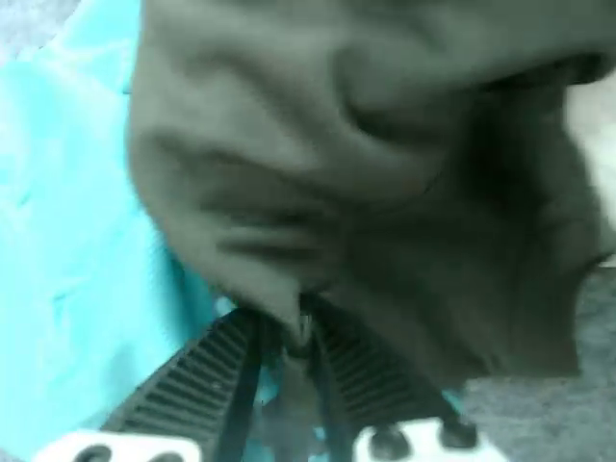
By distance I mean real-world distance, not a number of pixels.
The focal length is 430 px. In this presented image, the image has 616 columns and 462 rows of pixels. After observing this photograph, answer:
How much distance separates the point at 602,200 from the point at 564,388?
2.99 inches

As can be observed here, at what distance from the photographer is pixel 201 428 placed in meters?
0.080

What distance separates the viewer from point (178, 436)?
77 mm

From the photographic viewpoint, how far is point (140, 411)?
0.083 meters

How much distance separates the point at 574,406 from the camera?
0.173 meters

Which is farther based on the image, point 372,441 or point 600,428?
point 600,428

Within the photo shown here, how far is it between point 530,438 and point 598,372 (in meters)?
0.037

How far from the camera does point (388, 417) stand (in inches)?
3.15

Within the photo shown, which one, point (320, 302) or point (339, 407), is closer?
point (339, 407)

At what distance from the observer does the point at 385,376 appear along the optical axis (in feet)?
0.296

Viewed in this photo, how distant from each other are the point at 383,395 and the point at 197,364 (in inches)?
1.58

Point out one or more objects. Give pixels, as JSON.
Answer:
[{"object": "dark olive shirt", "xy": [367, 163]}, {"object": "teal shirt", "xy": [66, 242]}]

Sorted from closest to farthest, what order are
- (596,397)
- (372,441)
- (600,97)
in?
(372,441) → (600,97) → (596,397)

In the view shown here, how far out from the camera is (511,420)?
0.176m

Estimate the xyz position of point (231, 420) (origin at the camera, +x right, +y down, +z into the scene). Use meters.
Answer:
(-0.015, 0.037, 0.086)

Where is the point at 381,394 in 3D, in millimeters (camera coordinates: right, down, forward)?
(15, 32, 86)

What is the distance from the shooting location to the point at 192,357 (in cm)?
9.7

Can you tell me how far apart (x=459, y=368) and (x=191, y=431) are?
0.351 feet
